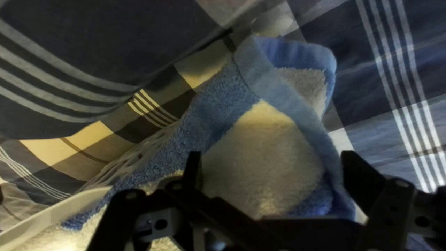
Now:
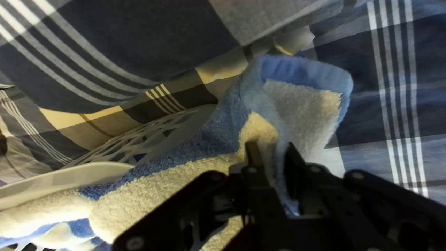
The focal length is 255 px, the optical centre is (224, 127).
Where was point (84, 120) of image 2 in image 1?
[75, 150]
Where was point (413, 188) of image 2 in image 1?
[429, 155]
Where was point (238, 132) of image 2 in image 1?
[236, 124]
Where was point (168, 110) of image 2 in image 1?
[160, 123]
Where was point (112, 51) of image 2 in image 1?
[72, 55]
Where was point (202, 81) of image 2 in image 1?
[190, 86]
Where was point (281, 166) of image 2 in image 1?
moved
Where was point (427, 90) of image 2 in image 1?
[425, 49]
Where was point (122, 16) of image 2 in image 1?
[74, 8]
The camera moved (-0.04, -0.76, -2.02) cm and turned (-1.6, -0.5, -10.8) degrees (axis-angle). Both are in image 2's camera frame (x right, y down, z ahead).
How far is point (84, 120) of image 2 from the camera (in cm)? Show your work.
In image 1: (75, 150)
Lens distortion: small
Corrected for the turn = (75, 150) rotated by (1.6, 0.5, 10.8) degrees = (77, 115)
Disparity in x = 77 − 84 = -7 px, too small to triangulate
Estimated depth ≈ 45.9 cm
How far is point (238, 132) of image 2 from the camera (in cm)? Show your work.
In image 1: (236, 124)
Lens distortion: small
Corrected for the turn = (236, 124) rotated by (1.6, 0.5, 10.8) degrees = (239, 119)
Disparity in y = 119 − 132 = -13 px
Pixels from centre = 119 − 127 = -8 px
Depth = (focal length × move down − pixels from centre × move ahead) / disparity = (255 × (-0.76) − (-8) × (-2.02)) / (-13) = (-193.8 − 16.16) / (-13) = -209.96 / (-13) = 16.2 cm
